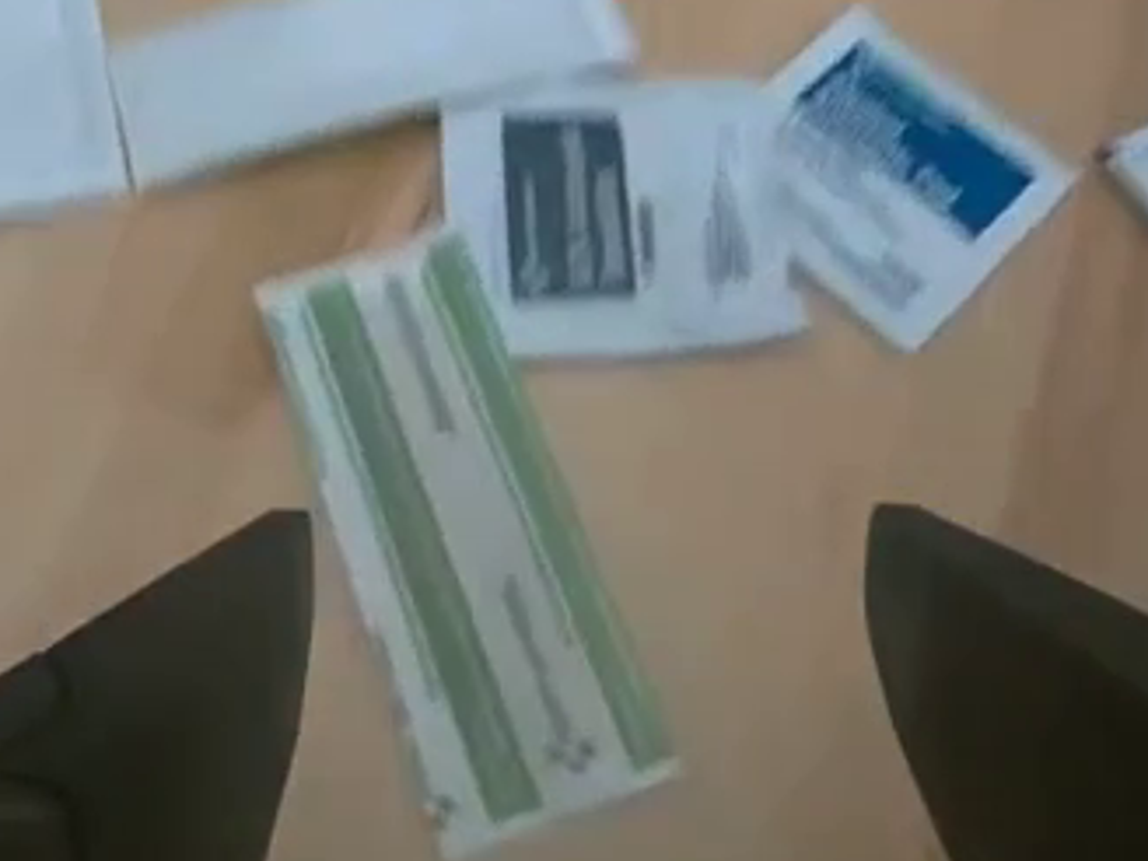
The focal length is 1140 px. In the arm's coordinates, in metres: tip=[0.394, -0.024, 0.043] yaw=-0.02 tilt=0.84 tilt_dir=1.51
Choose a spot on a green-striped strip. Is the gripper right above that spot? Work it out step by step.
Green-striped strip: pixel (470, 582)
Spot straight below the gripper: (549, 668)
Error right in the image ≈ -0.011 m
Error up in the image ≈ 0.012 m
Image right, in the arm's axes = (cos(yaw), sin(yaw)) = (cos(-0.02), sin(-0.02)) = (1.000, -0.020)
Image up, in the arm's axes = (-sin(yaw), cos(yaw)) = (0.020, 1.000)
Move = error right × image right + error up × image up = -0.011 × (1.000, -0.020) + 0.012 × (0.020, 1.000) = (-0.011, 0.012) m
Target = tip + move = (0.394, -0.024) + (-0.011, 0.012) = (0.383, -0.012) m
Length of the move = √((-0.011)² + 0.012²) = 0.016 m
Lined up (within 0.02 m)? 0.016 < 0.02, so yes
